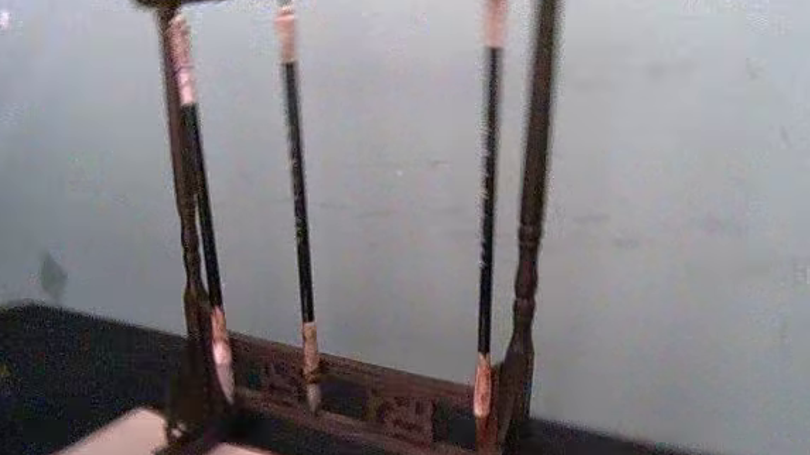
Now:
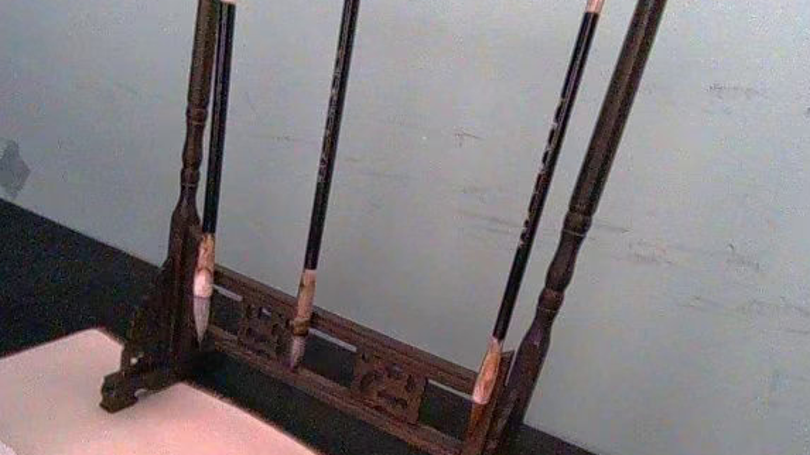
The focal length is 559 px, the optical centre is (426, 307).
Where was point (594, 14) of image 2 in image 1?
[494, 49]
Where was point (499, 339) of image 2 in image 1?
[485, 354]
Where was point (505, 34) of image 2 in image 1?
[451, 63]
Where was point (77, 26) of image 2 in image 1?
[80, 139]
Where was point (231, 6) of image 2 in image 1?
[193, 107]
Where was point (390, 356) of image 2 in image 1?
[396, 386]
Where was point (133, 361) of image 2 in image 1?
[176, 432]
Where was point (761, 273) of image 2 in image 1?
[742, 234]
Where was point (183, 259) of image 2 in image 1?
[200, 333]
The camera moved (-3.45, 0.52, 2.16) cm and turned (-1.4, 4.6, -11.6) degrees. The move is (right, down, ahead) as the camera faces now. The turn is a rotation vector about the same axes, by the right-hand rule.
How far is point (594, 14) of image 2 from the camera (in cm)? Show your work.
In image 1: (494, 49)
Lens distortion: small
Without the rotation = (494, 49) rotated by (1.4, -4.6, 11.6) degrees = (501, 50)
Disparity in x = 501 − 594 = -93 px
Pixels from centre = 501 − 426 = 75 px
Depth = (focal length × move right − pixels from centre × move ahead) / disparity = (559 × (-3.45) − 75 × 2.16) / (-93) = (-1928.55 − 162) / (-93) = -2090.55 / (-93) = 22.5 cm
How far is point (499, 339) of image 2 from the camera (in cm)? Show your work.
In image 1: (485, 354)
Lens distortion: small
Without the rotation = (485, 354) rotated by (1.4, -4.6, 11.6) degrees = (431, 346)
Disparity in x = 431 − 499 = -68 px
Pixels from centre = 431 − 426 = 5 px
Depth = (focal length × move right − pixels from centre × move ahead) / disparity = (559 × (-3.45) − 5 × 2.16) / (-68) = (-1928.55 − 10.8) / (-68) = -1939.35 / (-68) = 28.5 cm
